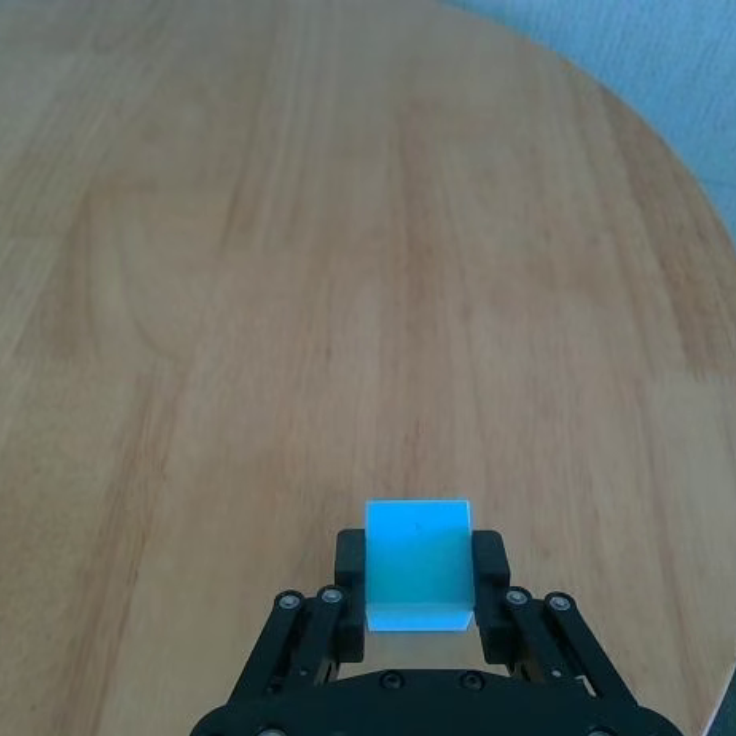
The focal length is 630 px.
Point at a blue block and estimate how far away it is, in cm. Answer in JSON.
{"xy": [418, 537], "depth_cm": 17.0}
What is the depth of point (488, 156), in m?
0.321
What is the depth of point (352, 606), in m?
0.143
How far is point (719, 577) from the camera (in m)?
0.197
